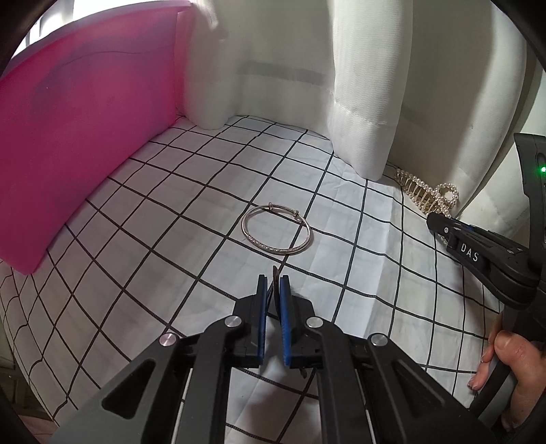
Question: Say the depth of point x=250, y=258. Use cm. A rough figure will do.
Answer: 15

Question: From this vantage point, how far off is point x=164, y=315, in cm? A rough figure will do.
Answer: 12

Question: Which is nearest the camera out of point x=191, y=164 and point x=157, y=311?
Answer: point x=157, y=311

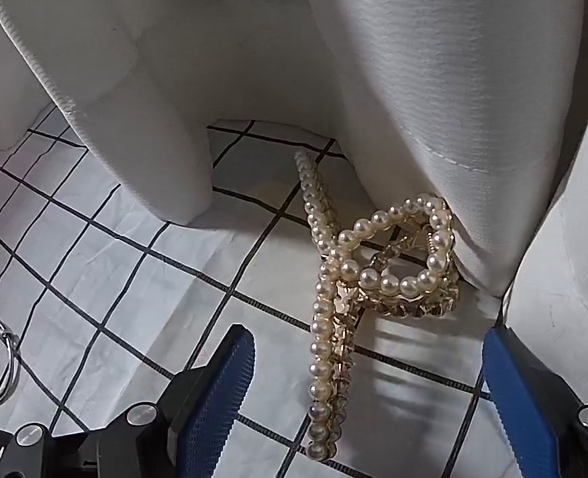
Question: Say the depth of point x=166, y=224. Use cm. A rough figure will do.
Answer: 19

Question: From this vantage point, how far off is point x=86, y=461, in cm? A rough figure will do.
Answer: 7

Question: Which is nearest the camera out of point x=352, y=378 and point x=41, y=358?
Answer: point x=352, y=378

